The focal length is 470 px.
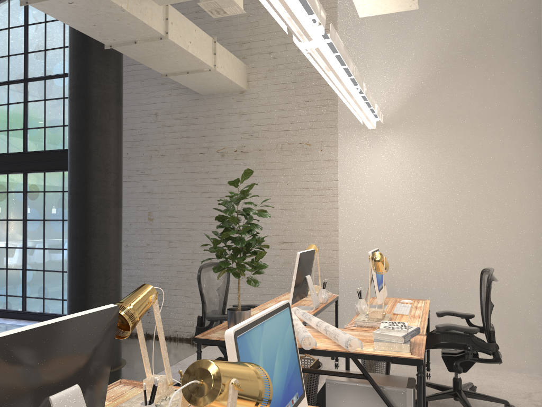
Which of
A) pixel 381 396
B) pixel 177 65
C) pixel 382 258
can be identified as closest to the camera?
pixel 381 396

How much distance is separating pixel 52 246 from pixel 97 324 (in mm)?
6094

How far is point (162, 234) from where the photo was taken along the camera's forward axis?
233 inches

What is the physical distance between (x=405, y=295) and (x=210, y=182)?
102 inches

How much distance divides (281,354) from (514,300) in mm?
3884

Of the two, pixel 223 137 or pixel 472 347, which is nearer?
pixel 472 347

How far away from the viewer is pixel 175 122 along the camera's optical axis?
19.2 feet

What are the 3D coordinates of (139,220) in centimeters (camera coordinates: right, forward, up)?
(-169, 603, -12)

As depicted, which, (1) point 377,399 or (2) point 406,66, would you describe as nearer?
(1) point 377,399

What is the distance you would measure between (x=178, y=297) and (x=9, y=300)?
318 centimetres

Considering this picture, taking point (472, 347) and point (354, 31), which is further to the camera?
point (354, 31)

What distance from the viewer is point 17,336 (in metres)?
1.18

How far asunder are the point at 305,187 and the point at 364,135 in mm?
856

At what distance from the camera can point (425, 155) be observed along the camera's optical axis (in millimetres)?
4850

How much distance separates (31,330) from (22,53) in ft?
23.8

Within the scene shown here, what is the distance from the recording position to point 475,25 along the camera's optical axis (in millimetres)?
4707

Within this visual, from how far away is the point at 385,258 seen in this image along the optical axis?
11.1ft

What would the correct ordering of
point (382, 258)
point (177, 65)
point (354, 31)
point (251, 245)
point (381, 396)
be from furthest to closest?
1. point (354, 31)
2. point (177, 65)
3. point (382, 258)
4. point (251, 245)
5. point (381, 396)

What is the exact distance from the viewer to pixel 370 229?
198 inches

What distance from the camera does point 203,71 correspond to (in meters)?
4.76

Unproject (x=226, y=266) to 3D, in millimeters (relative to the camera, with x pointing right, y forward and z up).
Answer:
(-281, 2948, -352)

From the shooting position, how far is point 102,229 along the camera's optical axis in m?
4.62

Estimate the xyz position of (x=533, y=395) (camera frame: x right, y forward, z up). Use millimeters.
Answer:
(2206, 3947, -1553)
